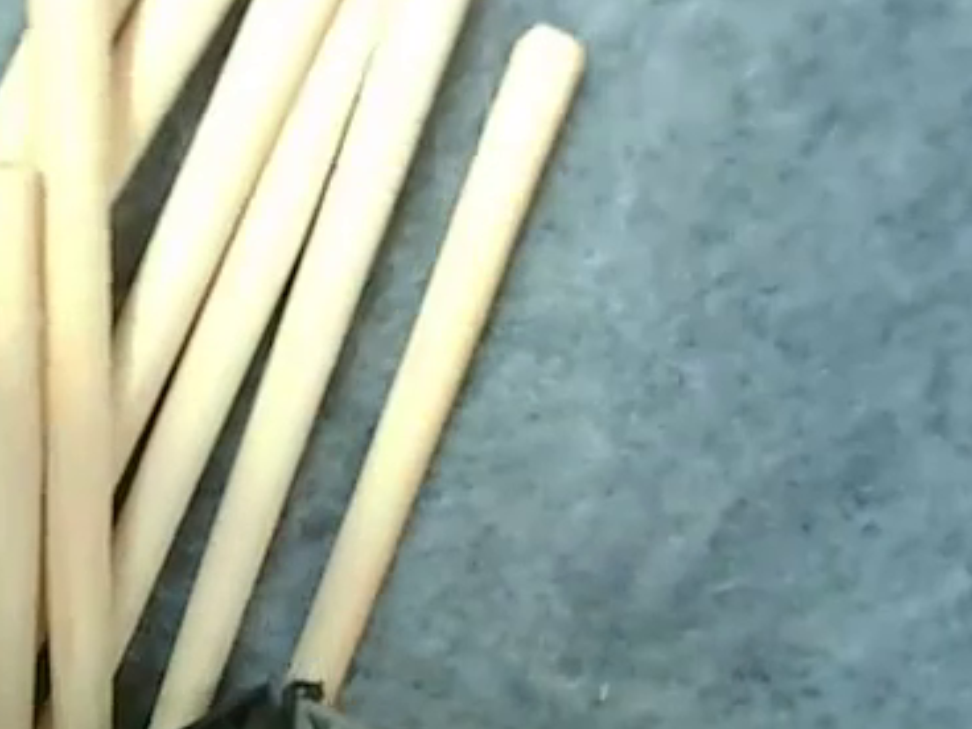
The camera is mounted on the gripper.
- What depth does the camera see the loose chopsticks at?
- 4.5 inches
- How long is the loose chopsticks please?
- 2.7 inches
